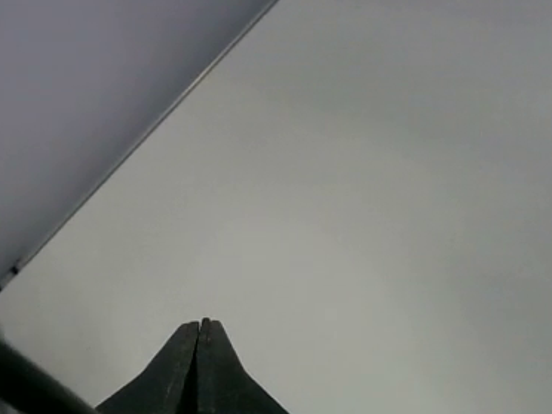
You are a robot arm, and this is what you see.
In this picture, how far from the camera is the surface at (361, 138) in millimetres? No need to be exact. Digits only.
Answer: 482
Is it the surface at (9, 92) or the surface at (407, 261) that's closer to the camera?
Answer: surface at (407, 261)
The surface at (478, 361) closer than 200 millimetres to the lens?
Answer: no
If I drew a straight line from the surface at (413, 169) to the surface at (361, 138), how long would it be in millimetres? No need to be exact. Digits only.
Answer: 60
